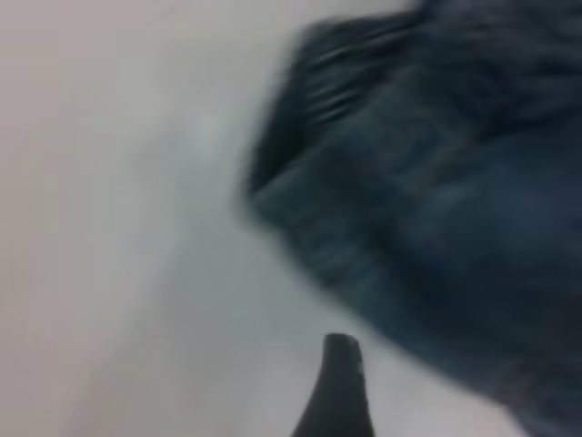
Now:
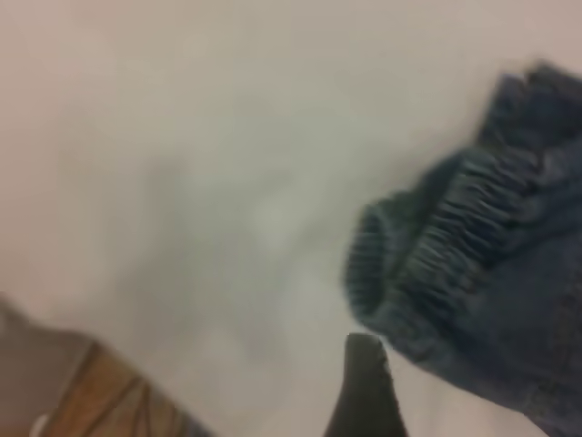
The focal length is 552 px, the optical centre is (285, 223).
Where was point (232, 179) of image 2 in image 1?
[153, 296]
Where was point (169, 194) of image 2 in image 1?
[92, 332]
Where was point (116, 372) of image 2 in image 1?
out of view
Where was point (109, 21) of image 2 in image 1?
out of view
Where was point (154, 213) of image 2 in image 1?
[83, 359]
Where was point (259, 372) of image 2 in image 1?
out of view
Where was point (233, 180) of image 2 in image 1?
[155, 297]
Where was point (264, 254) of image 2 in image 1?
[216, 386]
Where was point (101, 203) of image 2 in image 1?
[28, 360]
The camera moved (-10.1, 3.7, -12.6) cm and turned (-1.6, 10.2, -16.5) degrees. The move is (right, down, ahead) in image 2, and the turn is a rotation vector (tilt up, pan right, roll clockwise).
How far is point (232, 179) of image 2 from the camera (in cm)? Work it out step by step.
In image 1: (153, 296)
Lens distortion: small
Without the rotation = (153, 296) rotated by (1.6, -10.2, 16.5) degrees = (31, 227)
Parallax in x = 31 − 232 = -201 px
Pixels from centre = 31 − 285 = -254 px
Depth = (focal length × move right − pixels from centre × move ahead) / parallax = (552 × (-10.1) − (-254) × (-12.6)) / (-201) = (-5575.2 − 3200.4) / (-201) = -8775.6 / (-201) = 43.7 cm
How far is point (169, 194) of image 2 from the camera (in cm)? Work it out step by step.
In image 1: (92, 332)
Lens distortion: small
Without the rotation = (92, 332) rotated by (1.6, -10.2, 16.5) degrees = (-48, 246)
Parallax in x = -48 − 169 = -217 px
Pixels from centre = -48 − 285 = -333 px
Depth = (focal length × move right − pixels from centre × move ahead) / parallax = (552 × (-10.1) − (-333) × (-12.6)) / (-217) = (-5575.2 − 4195.8) / (-217) = -9771 / (-217) = 45.0 cm
